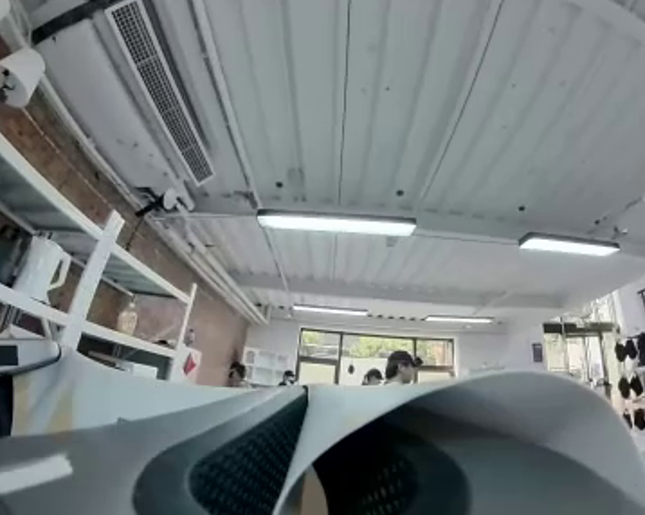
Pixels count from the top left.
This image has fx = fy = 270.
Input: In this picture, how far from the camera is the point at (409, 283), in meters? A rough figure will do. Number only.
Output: 3.89
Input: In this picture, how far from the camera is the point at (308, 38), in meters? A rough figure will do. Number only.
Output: 1.21
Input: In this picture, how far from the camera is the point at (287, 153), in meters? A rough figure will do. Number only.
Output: 1.96
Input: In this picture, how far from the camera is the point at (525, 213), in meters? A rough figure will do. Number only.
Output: 2.22
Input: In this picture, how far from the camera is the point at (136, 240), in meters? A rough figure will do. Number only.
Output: 2.17
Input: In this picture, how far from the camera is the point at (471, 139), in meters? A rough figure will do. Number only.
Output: 1.65
